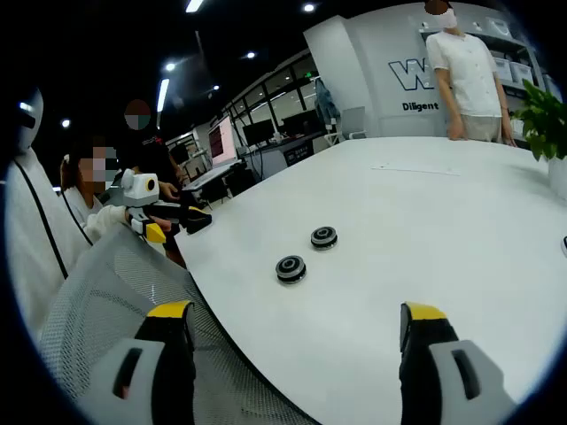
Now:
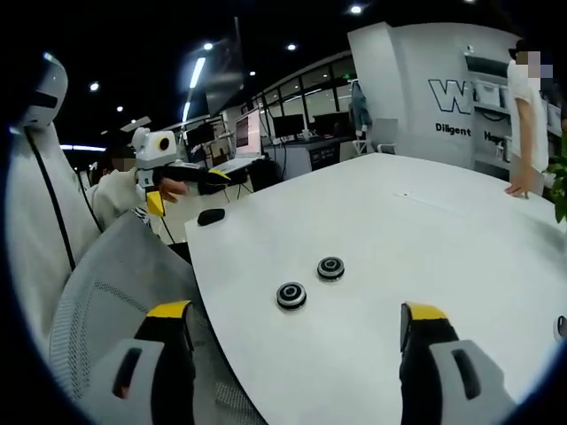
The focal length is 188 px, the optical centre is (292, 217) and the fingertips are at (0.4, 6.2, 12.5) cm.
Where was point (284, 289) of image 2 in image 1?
[283, 262]
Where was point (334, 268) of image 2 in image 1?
[327, 235]
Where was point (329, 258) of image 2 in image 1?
[320, 228]
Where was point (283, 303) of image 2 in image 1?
[282, 276]
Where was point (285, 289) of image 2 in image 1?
[283, 262]
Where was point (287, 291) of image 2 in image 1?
[285, 264]
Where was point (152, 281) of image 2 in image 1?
[149, 284]
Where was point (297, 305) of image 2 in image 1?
[297, 277]
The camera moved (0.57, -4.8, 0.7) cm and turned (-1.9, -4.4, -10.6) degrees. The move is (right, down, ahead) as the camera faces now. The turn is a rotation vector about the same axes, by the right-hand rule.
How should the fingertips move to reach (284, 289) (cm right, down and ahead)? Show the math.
In image 1: (283, 262)
Lens distortion: small
Without the rotation = (283, 262) rotated by (1.9, 4.4, 10.6) degrees = (290, 254)
Shift in y = 254 − 289 = -35 px
Pixels from centre = 254 − 217 = 37 px
Depth = (focal length × move down − pixels from centre × move ahead) ÷ shift = (188 × (-4.8) − 37 × 0.7) ÷ (-35) = (-902.4 − 25.9) ÷ (-35) = -928.3 ÷ (-35) = 26.5 cm
Right of the camera ≈ -1.1 cm
Down from the camera ≈ 10.7 cm
From the fingertips = (right, down, depth) − fingertips = (-1.1, 10.7, 26.5) − (0.4, 6.2, 12.5) = (-1.5, 4.5, 14.0) cm
If I closed now, would that point be between the fingertips? no
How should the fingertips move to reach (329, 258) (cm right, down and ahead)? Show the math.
In image 1: (320, 228)
Lens distortion: small
Without the rotation = (320, 228) rotated by (1.9, 4.4, 10.6) degrees = (333, 228)
Shift in y = 228 − 258 = -30 px
Pixels from centre = 228 − 217 = 11 px
Depth = (focal length × move down − pixels from centre × move ahead) ÷ shift = (188 × (-4.8) − 11 × 0.7) ÷ (-30) = (-902.4 − 7.7) ÷ (-30) = -910.1 ÷ (-30) = 30.3 cm
Right of the camera ≈ 6.1 cm
Down from the camera ≈ 6.9 cm
From the fingertips = (right, down, depth) − fingertips = (6.1, 6.9, 30.3) − (0.4, 6.2, 12.5) = (5.7, 0.7, 17.8) cm
If I closed now, would that point be between the fingertips? no
